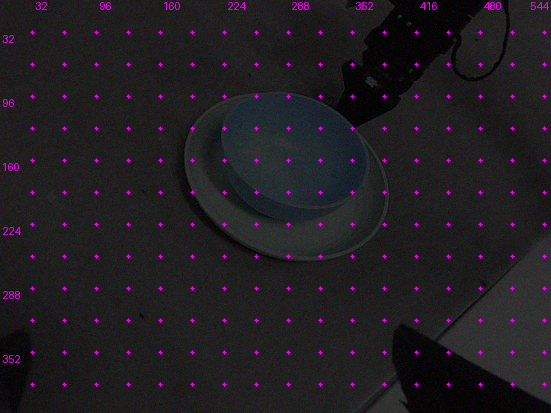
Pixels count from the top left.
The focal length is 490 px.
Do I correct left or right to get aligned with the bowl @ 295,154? Right.
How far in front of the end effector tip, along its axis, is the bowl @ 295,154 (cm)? The bowl @ 295,154 is 38.4 cm ahead.
